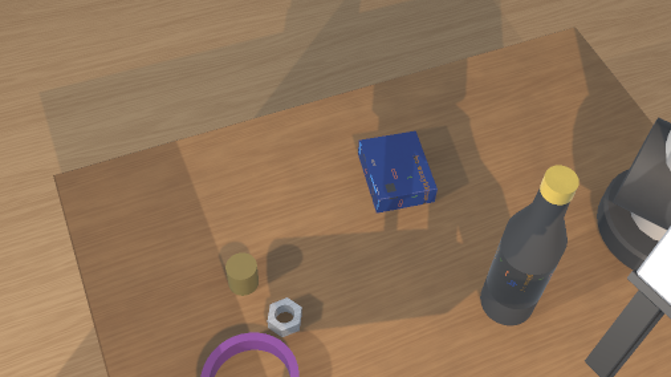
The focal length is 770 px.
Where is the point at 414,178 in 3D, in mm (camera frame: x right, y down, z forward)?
(91, -11, 888)

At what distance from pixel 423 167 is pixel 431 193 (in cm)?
3.2

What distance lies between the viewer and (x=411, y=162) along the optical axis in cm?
90.1

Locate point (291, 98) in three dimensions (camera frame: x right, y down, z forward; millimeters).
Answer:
(-110, -225, 1963)

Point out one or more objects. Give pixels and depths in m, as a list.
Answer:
- box [397, 171]: 0.893 m
- cylinder [242, 274]: 0.808 m
- nut [284, 327]: 0.796 m

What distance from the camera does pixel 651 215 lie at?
0.801m

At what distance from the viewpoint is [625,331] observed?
397mm

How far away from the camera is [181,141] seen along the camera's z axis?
94.6 centimetres

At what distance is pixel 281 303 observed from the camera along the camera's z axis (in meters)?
0.811

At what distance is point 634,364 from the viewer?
2.606ft

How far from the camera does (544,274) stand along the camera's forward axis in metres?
0.724

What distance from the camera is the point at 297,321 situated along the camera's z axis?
799 mm
